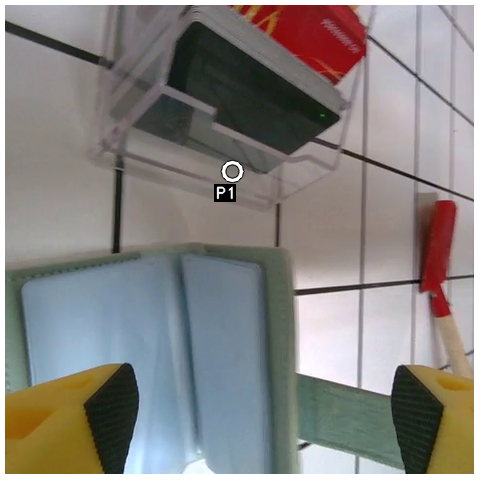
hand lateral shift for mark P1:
1.7 cm left
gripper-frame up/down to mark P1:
1.4 cm up
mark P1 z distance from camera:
20.6 cm
